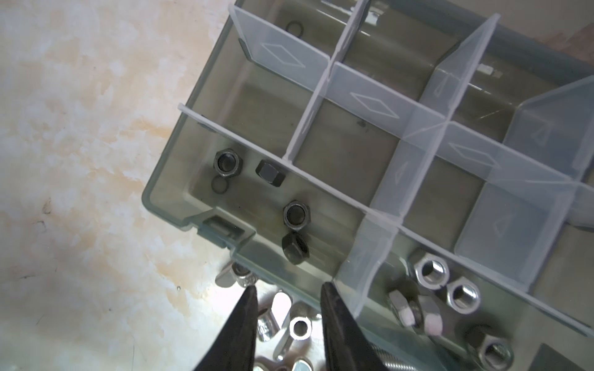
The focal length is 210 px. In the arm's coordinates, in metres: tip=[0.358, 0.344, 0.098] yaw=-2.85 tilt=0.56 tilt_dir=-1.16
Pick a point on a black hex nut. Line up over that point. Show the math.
Black hex nut: pixel (295, 249)
Where the gripper would land: (298, 261)
Error right in the image ≈ -0.002 m
Error up in the image ≈ 0.009 m
Image right, in the arm's axes = (cos(yaw), sin(yaw)) = (cos(-2.85), sin(-2.85)) = (-0.958, -0.287)
Image up, in the arm's axes = (-sin(yaw), cos(yaw)) = (0.287, -0.958)
Move = error right × image right + error up × image up = -0.002 × (-0.958, -0.287) + 0.009 × (0.287, -0.958) = (0.004, -0.008) m
Goal = tip + move = (0.358, 0.344) + (0.004, -0.008) = (0.362, 0.336) m
Distance to move = √(0.004² + (-0.008)²) = 0.009 m
Lined up already (within 0.02 m)? 0.009 < 0.02, so yes
